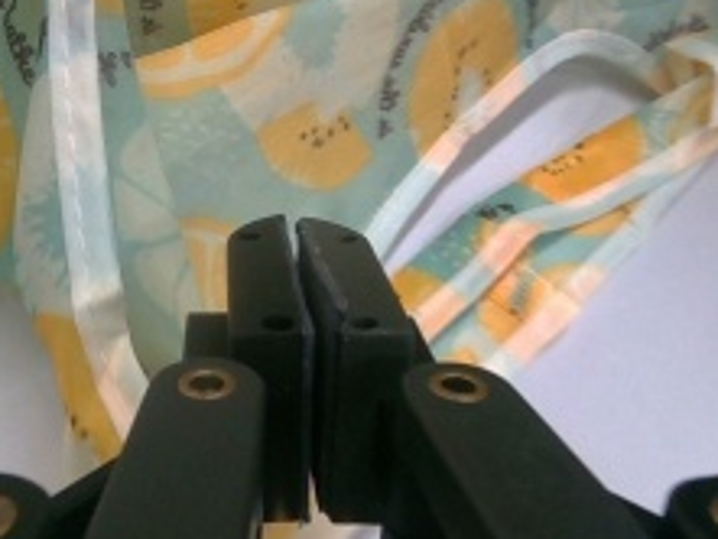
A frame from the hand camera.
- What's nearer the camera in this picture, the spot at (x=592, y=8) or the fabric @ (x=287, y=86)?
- The fabric @ (x=287, y=86)
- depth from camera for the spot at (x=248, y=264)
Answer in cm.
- 9.8 cm
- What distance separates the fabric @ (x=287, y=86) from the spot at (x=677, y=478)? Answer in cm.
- 13.1 cm
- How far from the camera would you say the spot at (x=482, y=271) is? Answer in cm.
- 17.9 cm
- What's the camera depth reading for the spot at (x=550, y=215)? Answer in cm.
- 19.7 cm
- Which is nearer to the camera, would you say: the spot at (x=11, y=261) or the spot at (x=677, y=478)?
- The spot at (x=11, y=261)
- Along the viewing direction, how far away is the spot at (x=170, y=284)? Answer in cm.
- 11.6 cm
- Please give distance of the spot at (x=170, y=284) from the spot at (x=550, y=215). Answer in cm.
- 11.6 cm
